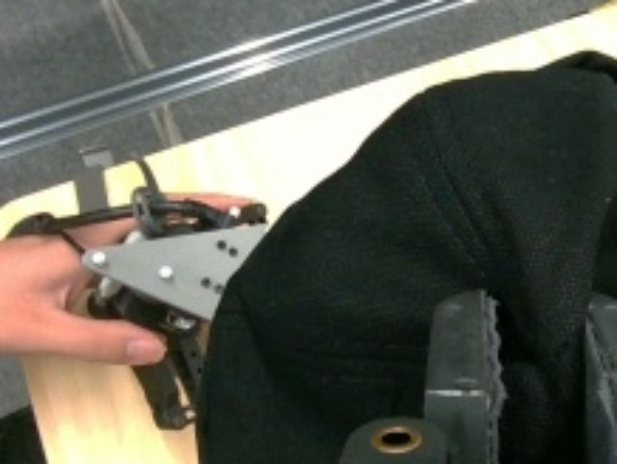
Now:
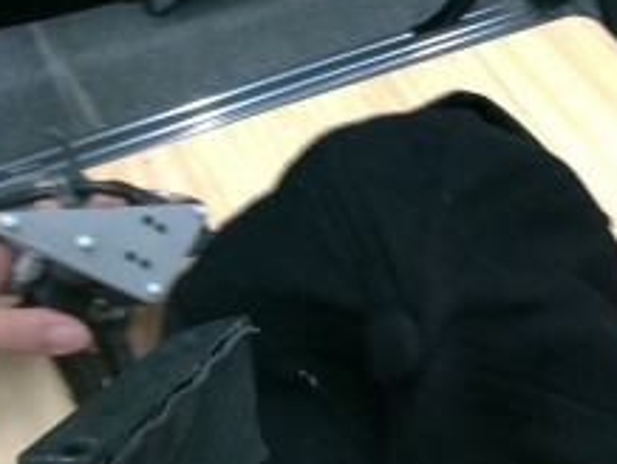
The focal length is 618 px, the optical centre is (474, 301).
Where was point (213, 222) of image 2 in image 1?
[275, 215]
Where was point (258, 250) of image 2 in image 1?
moved
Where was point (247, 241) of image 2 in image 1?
moved
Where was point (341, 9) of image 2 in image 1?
out of view
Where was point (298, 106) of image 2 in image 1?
[359, 92]
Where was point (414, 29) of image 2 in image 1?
out of view
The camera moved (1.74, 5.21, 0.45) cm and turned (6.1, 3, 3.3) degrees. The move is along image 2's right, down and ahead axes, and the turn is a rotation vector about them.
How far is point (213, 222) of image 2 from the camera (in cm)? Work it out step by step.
Same point in image 1: (275, 215)
Lens distortion: small
With the camera's turn undone = (275, 215) rotated by (-6.1, -3, -3.3) degrees = (238, 293)
Parallax in y = 293 - 222 = 71 px
Pixels from centre = 293 - 301 = -8 px
Depth = (focal length × move down - pixels from centre × move ahead) / parallax = (618 × 5.21 - (-8) × 0.45) / 71 = (3219.78 - (-3.6)) / 71 = 3223.38 / 71 = 45.4 cm
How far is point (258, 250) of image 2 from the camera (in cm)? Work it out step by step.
Same point in image 1: it moved, so can't triangulate
Depth by eye ≈ 17.2 cm
